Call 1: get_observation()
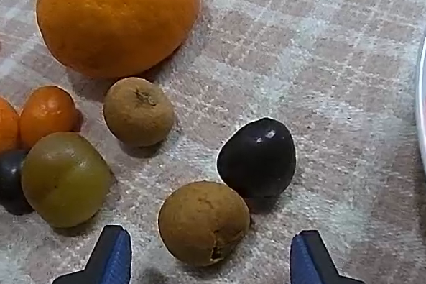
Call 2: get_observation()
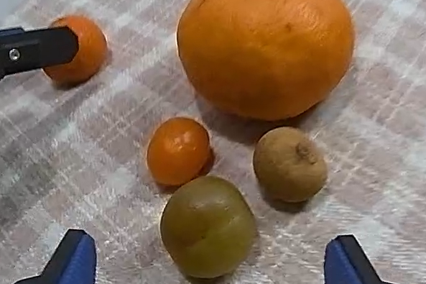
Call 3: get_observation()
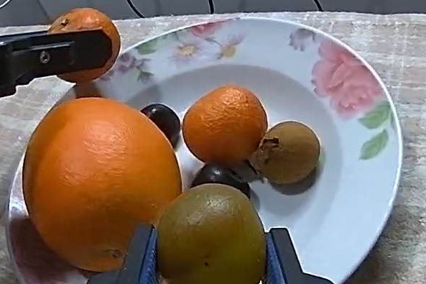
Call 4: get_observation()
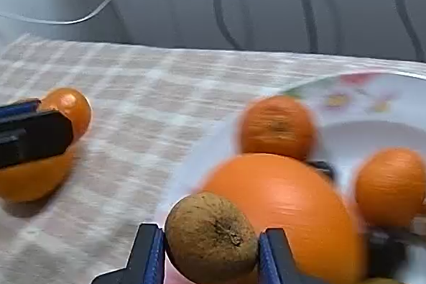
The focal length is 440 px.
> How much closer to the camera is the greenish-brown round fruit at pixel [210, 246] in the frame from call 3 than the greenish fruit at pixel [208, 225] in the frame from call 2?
0.032 meters
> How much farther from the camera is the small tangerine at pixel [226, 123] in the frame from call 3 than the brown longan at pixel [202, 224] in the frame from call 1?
0.061 meters
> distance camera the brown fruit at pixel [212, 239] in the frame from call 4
0.113 meters
